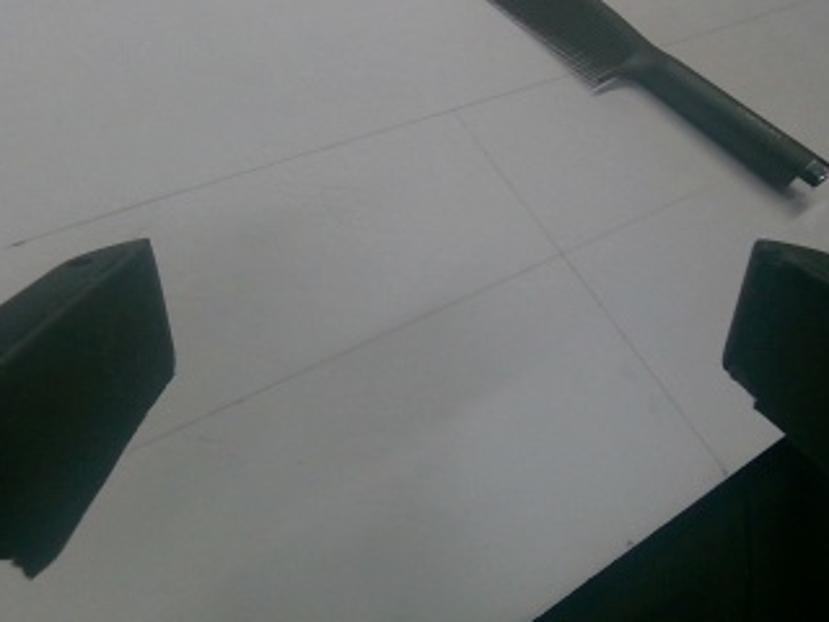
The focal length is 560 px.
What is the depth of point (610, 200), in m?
0.266
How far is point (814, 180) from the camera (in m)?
0.268
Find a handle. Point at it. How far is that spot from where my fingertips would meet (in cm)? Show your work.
Where the fingertips would meet: at (437, 287), depth ≈ 10.8 cm
Handle: at (765, 149), depth ≈ 27.6 cm
Forward = object depth - fingertip depth = 27.6 - 10.8 = 16.8 cm
Right of the fingertips ≈ 17.0 cm
Down from the fingertips ≈ -7.6 cm
Distance = sqrt(forward^2 + right^2 + down^2) = sqrt(16.8^2 + 17.0^2 + (-7.6)^2) = 25.1 cm
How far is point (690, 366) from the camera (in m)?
0.230
